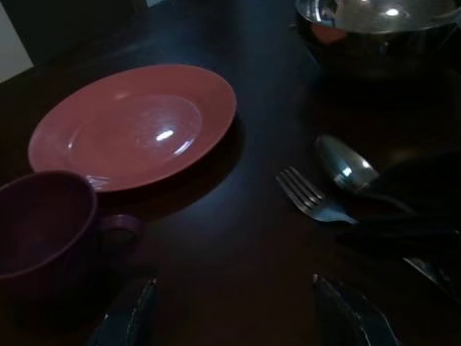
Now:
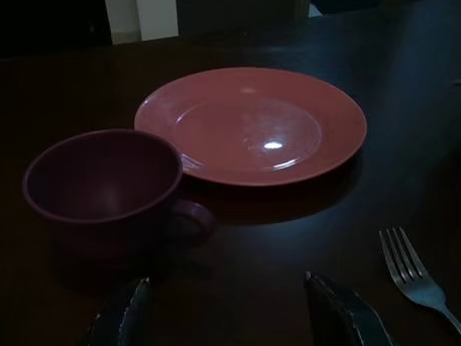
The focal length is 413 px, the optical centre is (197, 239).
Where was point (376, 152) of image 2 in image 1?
[250, 111]
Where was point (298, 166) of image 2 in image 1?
[191, 148]
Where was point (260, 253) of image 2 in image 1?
[190, 234]
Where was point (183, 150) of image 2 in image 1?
[86, 173]
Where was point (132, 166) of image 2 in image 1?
[49, 205]
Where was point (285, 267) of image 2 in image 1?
[215, 236]
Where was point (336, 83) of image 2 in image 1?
[194, 61]
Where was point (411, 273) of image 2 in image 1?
[312, 200]
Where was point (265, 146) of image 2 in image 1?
[157, 139]
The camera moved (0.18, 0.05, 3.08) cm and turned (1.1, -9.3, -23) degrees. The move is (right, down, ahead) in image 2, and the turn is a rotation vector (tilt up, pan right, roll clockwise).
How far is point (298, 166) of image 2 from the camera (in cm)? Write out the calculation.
In image 1: (191, 148)
Lens distortion: small
Without the rotation = (191, 148) rotated by (-1.1, 9.3, 23) degrees = (292, 173)
Disparity in y = 173 - 166 = 7 px, too small to triangulate
Depth by eye ≈ 35.6 cm
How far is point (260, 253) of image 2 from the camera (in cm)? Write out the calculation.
In image 1: (190, 234)
Lens distortion: small
Without the rotation = (190, 234) rotated by (-1.1, 9.3, 23) degrees = (257, 253)
Disparity in x = 257 - 260 = -3 px, too small to triangulate
Depth by eye ≈ 29.3 cm
